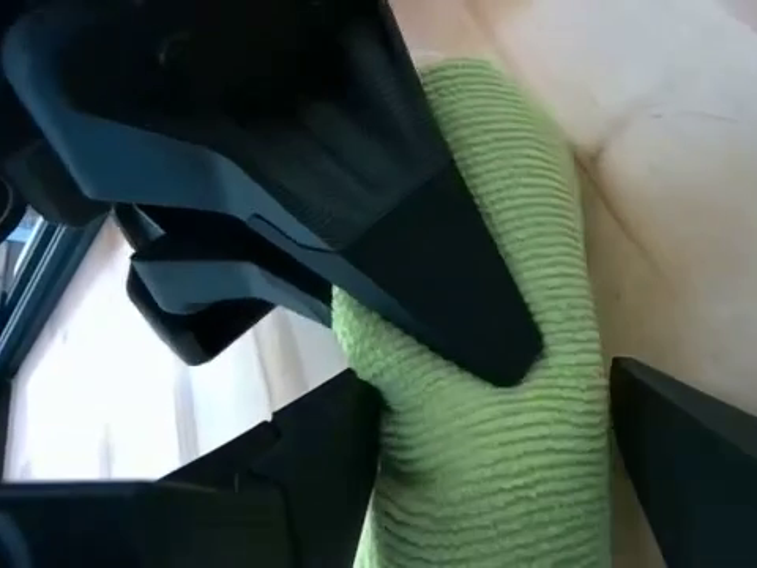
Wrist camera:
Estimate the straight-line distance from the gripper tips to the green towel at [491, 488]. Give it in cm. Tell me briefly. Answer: Roughly 2.9 cm.
